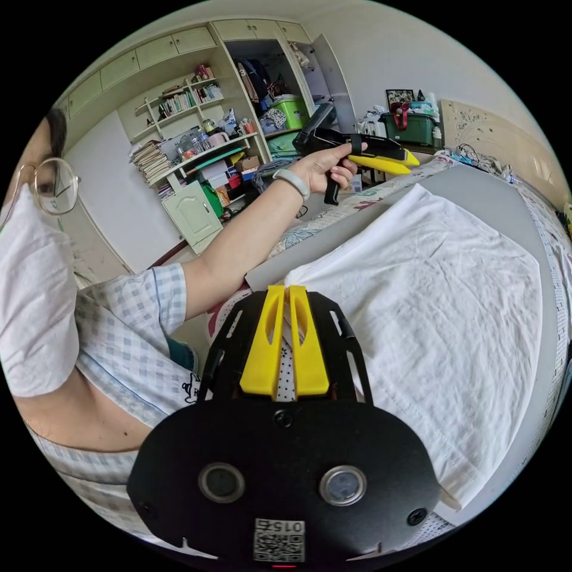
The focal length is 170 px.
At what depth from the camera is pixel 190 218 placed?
132.8 centimetres

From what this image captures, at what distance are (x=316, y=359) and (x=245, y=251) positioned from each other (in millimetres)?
200

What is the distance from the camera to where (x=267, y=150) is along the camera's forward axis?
132.2 cm

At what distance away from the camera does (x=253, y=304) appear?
3.91 inches

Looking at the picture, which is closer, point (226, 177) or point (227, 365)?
point (227, 365)

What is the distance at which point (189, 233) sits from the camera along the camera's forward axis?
1.39 metres

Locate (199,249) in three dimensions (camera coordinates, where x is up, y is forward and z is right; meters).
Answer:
(0.408, 1.525, -0.879)

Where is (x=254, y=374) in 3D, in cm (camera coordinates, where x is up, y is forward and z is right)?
(-3.4, 6.3, -1.3)

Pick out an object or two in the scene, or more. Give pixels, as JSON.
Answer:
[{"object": "white short sleeve", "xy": [441, 304]}, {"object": "grey board", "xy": [482, 190]}]

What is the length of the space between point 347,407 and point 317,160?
0.982ft

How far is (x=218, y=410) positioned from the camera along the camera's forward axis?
1.79 inches

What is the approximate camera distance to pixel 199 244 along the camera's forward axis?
149.5cm

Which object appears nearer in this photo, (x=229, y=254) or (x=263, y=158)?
(x=229, y=254)

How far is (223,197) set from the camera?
5.205 ft

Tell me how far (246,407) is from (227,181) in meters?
2.02

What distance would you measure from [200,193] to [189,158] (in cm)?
37.2

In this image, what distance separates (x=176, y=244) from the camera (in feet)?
5.95

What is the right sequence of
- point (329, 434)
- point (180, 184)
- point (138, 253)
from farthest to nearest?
point (138, 253) > point (180, 184) > point (329, 434)
